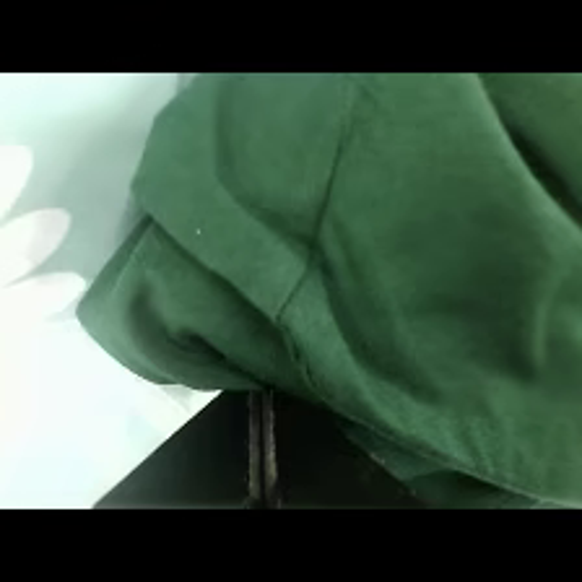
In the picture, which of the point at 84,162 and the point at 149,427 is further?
the point at 149,427

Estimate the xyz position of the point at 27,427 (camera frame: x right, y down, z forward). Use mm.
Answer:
(-70, 36, 178)

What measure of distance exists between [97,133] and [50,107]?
1.4cm

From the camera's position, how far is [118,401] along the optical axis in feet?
0.65

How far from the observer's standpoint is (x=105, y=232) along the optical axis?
169 mm

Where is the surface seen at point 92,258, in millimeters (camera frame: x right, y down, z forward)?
(-48, -11, 169)

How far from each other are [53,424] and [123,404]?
0.02m

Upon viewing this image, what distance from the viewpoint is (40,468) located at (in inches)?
7.40

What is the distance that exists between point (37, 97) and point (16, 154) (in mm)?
14

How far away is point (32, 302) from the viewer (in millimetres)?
162

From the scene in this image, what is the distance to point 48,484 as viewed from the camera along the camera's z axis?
0.19m

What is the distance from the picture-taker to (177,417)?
222 mm

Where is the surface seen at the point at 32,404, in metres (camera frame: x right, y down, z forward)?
(-0.067, 0.029, 0.176)

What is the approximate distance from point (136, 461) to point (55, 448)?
3.6 cm

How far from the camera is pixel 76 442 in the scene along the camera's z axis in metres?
0.19

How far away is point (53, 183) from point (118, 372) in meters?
0.07

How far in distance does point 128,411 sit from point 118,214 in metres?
0.07

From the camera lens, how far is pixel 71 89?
0.15m

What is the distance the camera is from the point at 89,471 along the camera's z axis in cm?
20.3
